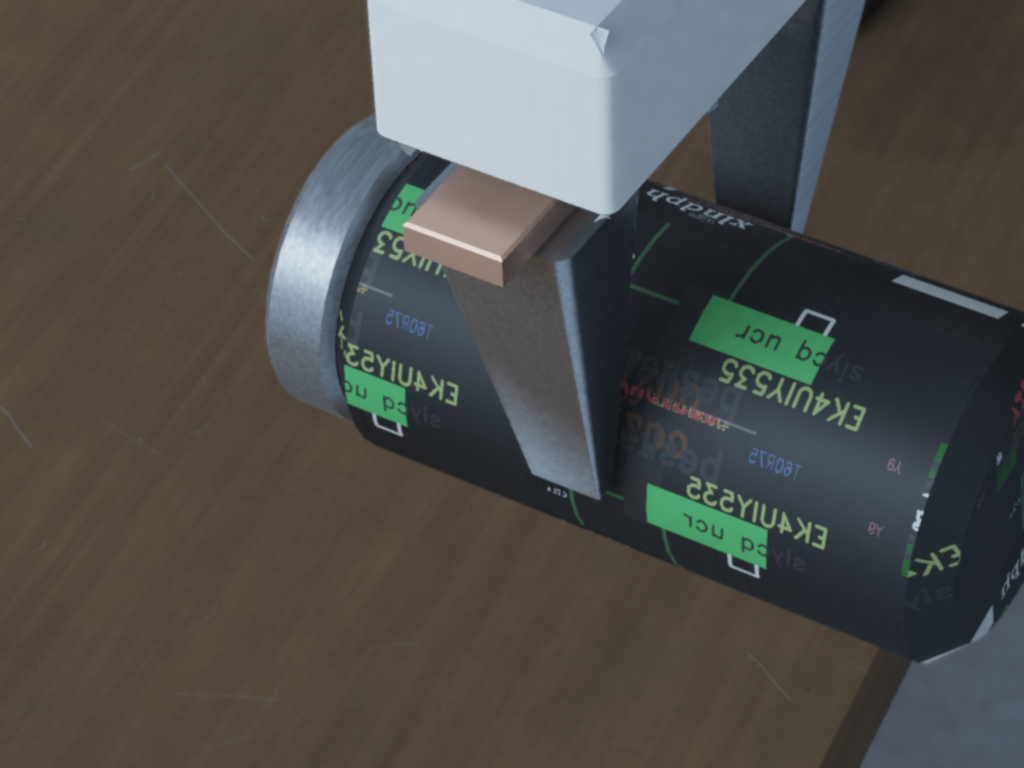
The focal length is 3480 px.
Operator: Say the depth of the jar seen at (733, 403).
(A) 57.9cm
(B) 32.1cm
Robot: A
Operator: How far back from the lens is the surface at (523, 730)?
(A) 121.0cm
(B) 81.8cm
Robot: B
Operator: Tell me how far into the scene the surface at (771, 695) sits, measured from the camera.
(A) 82.3cm
(B) 126.6cm
Robot: A
Operator: How far away from the viewer does the surface at (916, 11) sit?
(A) 100.1cm
(B) 49.5cm
Robot: A
Operator: Where along the depth axis is the surface at (869, 0), counting from the camera?
(A) 98.8cm
(B) 54.4cm
Robot: A
Operator: Distance of the jar seen at (733, 403) relative to the surface at (771, 695)?
(A) 25.5cm
(B) 38.5cm
Robot: A
Operator: Is the surface at (884, 2) less than 60cm out from the lens?
(A) No
(B) Yes
Robot: A
